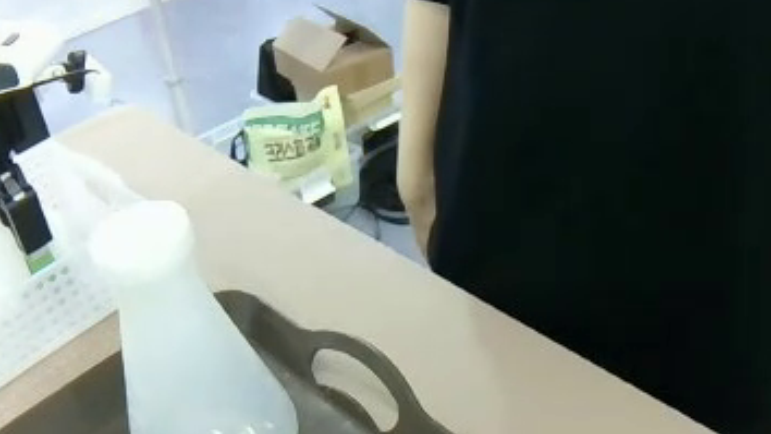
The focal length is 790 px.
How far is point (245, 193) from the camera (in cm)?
71.7
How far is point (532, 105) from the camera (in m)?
0.48
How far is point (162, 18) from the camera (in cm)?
200.1
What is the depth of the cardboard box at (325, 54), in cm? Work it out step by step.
Physical size: about 31.7 cm
Edge pixels: (280, 70), (379, 37)
Size in the image = sqrt((379 - 280)^2 + (70 - 37)^2) = 104 px
Distance from the camera = focal length * physical size / size in the image = 790 * 31.7 / 104 = 240.8 cm
